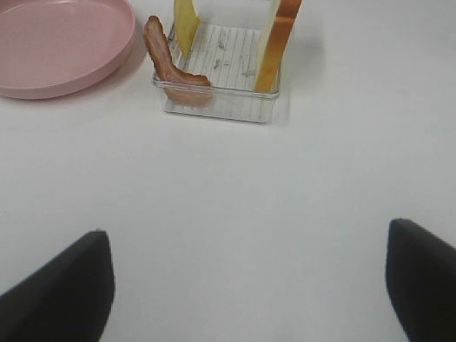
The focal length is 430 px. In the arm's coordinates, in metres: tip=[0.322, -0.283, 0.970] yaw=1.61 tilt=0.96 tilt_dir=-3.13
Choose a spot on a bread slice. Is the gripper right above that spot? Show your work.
Bread slice: pixel (280, 23)
Going straight down, the gripper lands: below the picture
Offset right in the picture ~ 0.050 m
Offset up in the picture ~ 0.297 m
Picture right, in the arm's axes = (cos(yaw), sin(yaw)) = (cos(1.61), sin(1.61)) = (-0.039, 0.999)
Picture up, in the arm's axes = (-sin(yaw), cos(yaw)) = (-0.999, -0.039)
Move = offset right * picture right + offset up * picture up = 0.050 * (-0.039, 0.999) + 0.297 * (-0.999, -0.039) = (-0.299, 0.038) m
New position = tip + move = (0.322, -0.283) + (-0.299, 0.038) = (0.023, -0.245) m
Length of the move = sqrt((-0.299)**2 + 0.038**2) = 0.301 m
Lined up (within 0.02 m)? 0.301 >= 0.02, so no
